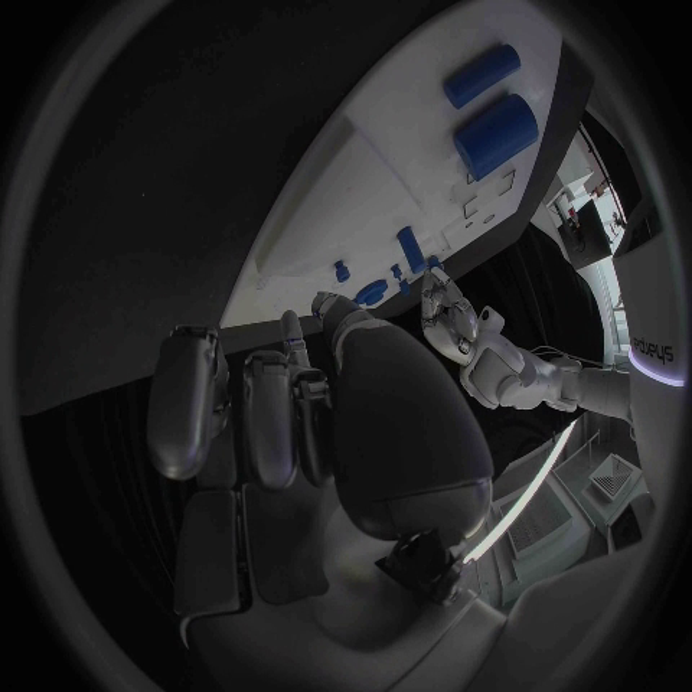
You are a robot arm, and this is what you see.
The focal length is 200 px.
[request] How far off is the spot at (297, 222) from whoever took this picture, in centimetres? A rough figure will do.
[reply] 11 cm
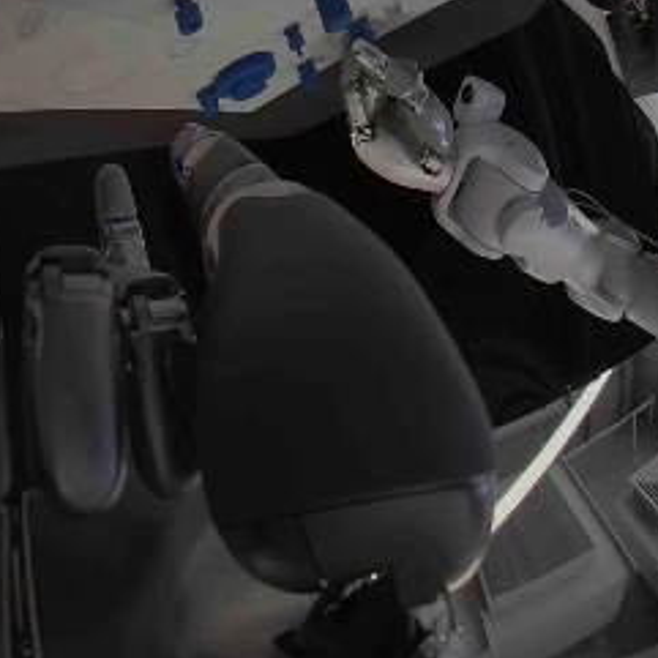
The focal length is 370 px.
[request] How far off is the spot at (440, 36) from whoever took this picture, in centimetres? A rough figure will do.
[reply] 49 cm
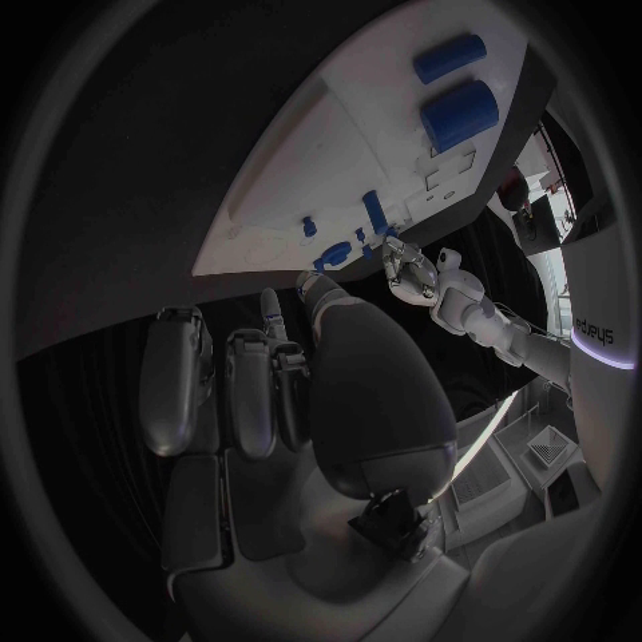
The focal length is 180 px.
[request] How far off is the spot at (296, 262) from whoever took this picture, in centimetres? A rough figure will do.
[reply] 32 cm
